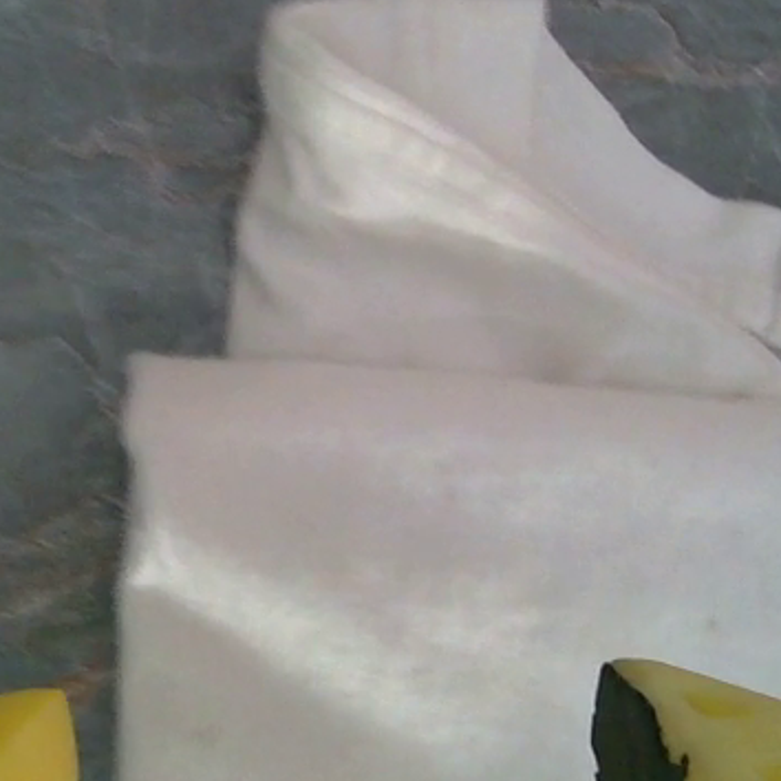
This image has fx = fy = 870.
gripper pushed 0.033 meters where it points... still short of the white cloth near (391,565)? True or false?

True

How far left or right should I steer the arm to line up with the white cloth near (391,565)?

Right by 0.010 meters

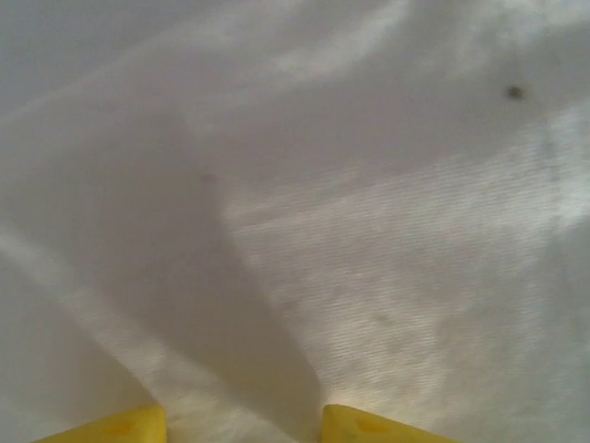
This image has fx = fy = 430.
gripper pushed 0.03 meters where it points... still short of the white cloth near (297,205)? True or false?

False

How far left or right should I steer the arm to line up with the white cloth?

Right by 0.010 meters

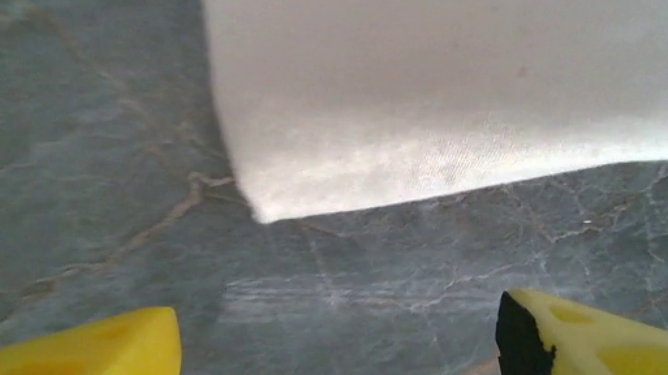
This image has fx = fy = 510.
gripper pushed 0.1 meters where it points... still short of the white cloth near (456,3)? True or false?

False

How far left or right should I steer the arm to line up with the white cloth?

Right by 0.032 meters

